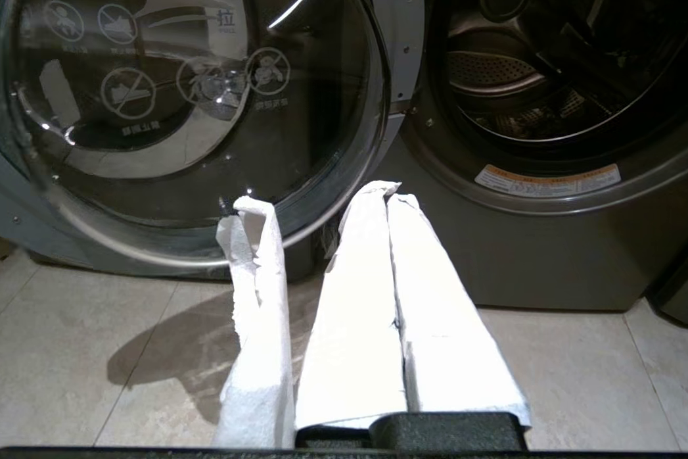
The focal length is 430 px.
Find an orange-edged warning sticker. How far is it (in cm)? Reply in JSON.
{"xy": [527, 187], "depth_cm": 74.3}
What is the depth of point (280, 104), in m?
0.519
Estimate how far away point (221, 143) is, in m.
0.521
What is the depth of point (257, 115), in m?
0.518
